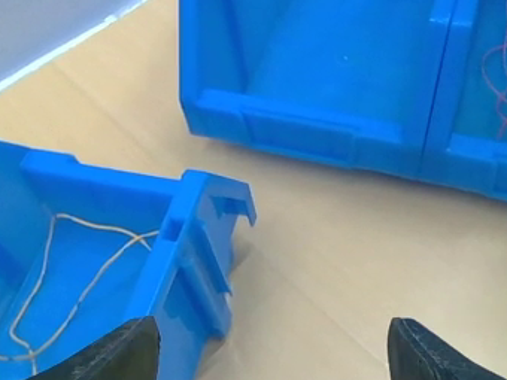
- In 3D, how far are the fingertips from the blue bin at column 318, row 2? Measure in cm. Reply in plain English.
- The fingertips are 39 cm from the blue bin at column 318, row 2.
